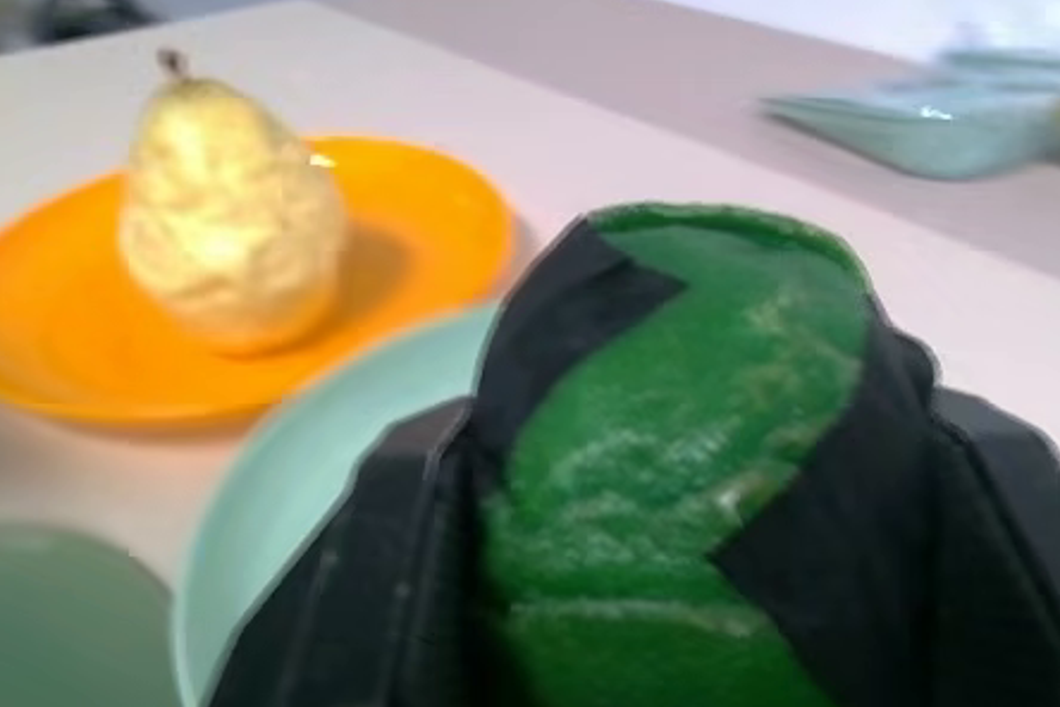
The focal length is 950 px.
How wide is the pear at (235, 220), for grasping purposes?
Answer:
Around 6.9cm across.
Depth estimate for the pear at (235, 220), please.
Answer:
The pear at (235, 220) sits about 28.2cm away.
